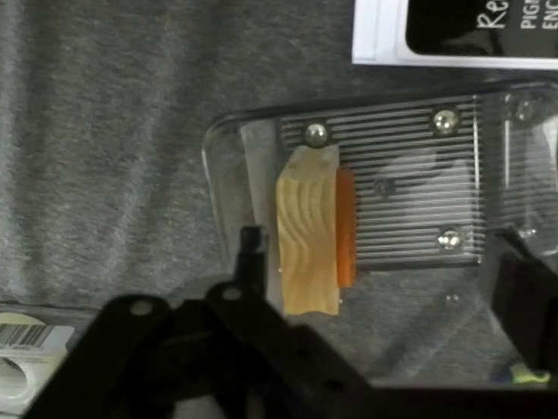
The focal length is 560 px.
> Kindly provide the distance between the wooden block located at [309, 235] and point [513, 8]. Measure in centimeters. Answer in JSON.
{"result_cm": 10.6}
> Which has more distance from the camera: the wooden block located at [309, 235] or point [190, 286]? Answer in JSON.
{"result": "point [190, 286]"}
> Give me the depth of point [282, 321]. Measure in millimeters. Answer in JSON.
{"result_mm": 105}
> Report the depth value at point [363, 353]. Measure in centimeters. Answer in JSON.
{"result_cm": 27.2}
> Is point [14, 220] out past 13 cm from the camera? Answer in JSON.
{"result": true}
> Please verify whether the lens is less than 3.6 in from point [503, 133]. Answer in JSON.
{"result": false}
